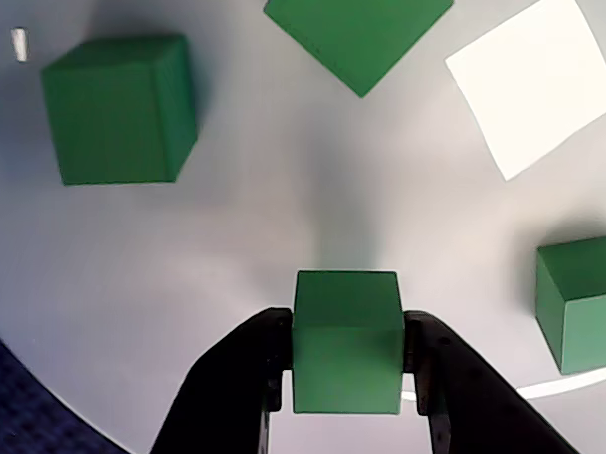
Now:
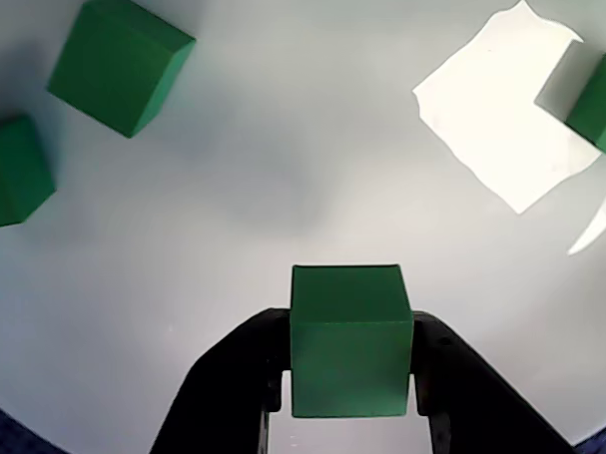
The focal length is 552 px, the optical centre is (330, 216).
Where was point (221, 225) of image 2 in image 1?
[398, 203]
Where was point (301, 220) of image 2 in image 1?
[492, 214]
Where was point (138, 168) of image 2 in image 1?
[307, 110]
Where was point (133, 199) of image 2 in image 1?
[288, 150]
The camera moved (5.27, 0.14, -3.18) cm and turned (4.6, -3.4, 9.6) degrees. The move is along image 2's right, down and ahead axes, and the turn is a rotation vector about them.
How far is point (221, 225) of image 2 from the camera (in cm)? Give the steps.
Match in image 1: (398, 203)
Lens distortion: small
Corrected for the turn = (398, 203) rotated by (-4.6, 3.4, -9.6) degrees = (432, 233)
Parallax in x = 432 - 221 = 211 px
Pixels from centre = 432 - 330 = 102 px
Depth = (focal length × move right - pixels from centre × move ahead) / parallax = (552 × 5.27 - 102 × (-3.18)) / 211 = (2909.04 - (-324.36)) / 211 = 3233.4 / 211 = 15.3 cm
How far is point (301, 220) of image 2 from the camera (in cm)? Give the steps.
Match in image 1: (492, 214)
Lens distortion: too large to triangulate
Depth ≈ 15.1 cm
